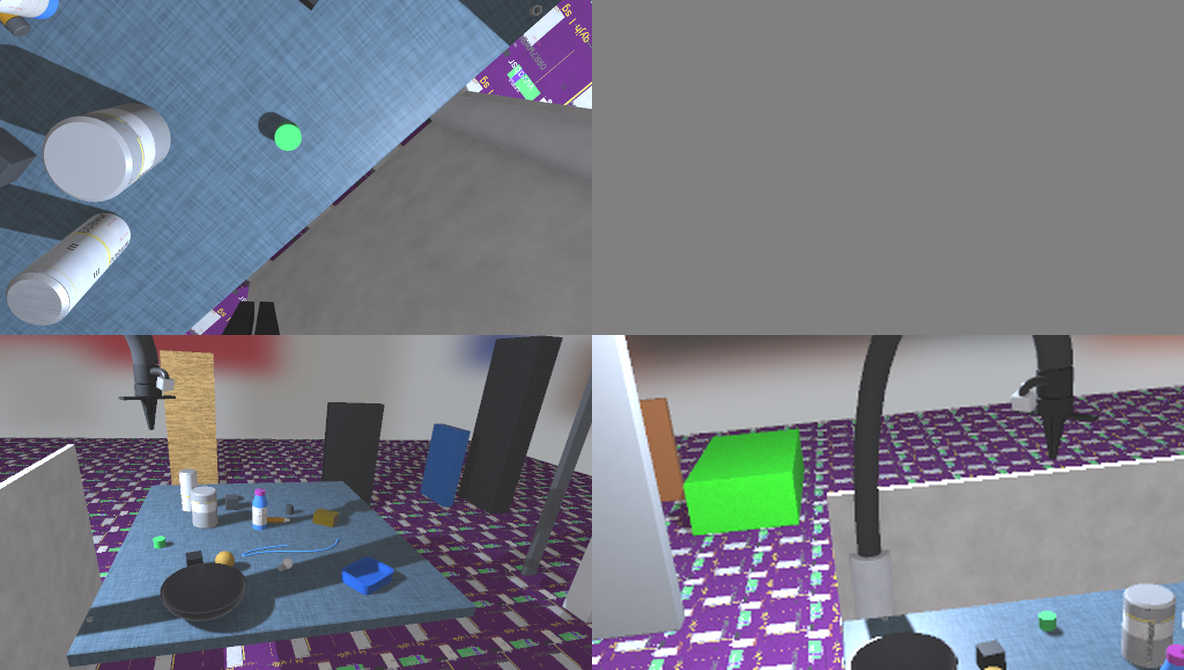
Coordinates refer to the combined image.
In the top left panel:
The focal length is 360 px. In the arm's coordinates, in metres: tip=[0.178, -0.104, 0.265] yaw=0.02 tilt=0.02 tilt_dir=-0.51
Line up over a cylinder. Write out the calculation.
Cylinder: at (287, 136)
Where the gripper would land: (279, 134)
Offset right in the image ≈ 0.010 m
Offset up in the image ≈ -0.002 m
Image right, in the arm's axes = (cos(yaw), sin(yaw)) = (cos(0.02), sin(0.02)) = (1.000, 0.020)
Image up, in the arm's axes = (-sin(yaw), cos(yaw)) = (-0.020, 1.000)
Move = offset right · image right + offset up · image up = 0.010 · (1.000, 0.020) + (-0.002) · (-0.020, 1.000) = (0.010, -0.002) m
Target = tip + move = (0.178, -0.104) + (0.010, -0.002) = (0.188, -0.106) m
Distance to move = √(0.010² + (-0.002)²) = 0.010 m
Lined up before the move (within 0.02 m)? 0.010 < 0.02, so yes
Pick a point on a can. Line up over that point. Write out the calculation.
Can: at (104, 150)
Where the gripper would land: (279, 134)
Offset right in the image ≈ -0.140 m
Offset up in the image ≈ 0.001 m
Image right, in the arm's axes = (cos(yaw), sin(yaw)) = (cos(0.02), sin(0.02)) = (1.000, 0.020)
Image up, in the arm's axes = (-sin(yaw), cos(yaw)) = (-0.020, 1.000)
Move = offset right · image right + offset up · image up = -0.140 · (1.000, 0.020) + 0.001 · (-0.020, 1.000) = (-0.140, -0.002) m
Target = tip + move = (0.178, -0.104) + (-0.140, -0.002) = (0.038, -0.106) m
Distance to move = √((-0.140)² + (-0.002)²) = 0.140 m
Lined up before the move (within 0.02 m)? 0.140 ≥ 0.02, so no
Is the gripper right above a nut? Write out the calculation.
Nut: at (538, 10)
Where the gripper would land: (279, 134)
Offset right in the image ≈ 0.268 m
Offset up in the image ≈ 0.131 m
Image right, in the arm's axes = (cos(yaw), sin(yaw)) = (cos(0.02), sin(0.02)) = (1.000, 0.020)
Image up, in the arm's axes = (-sin(yaw), cos(yaw)) = (-0.020, 1.000)
Move = offset right · image right + offset up · image up = 0.268 · (1.000, 0.020) + 0.131 · (-0.020, 1.000) = (0.265, 0.136) m
Target = tip + move = (0.178, -0.104) + (0.265, 0.136) = (0.443, 0.032) m
Distance to move = √(0.265² + 0.136²) = 0.298 m
Lined up (within 0.02 m)? 0.298 ≥ 0.02, so no
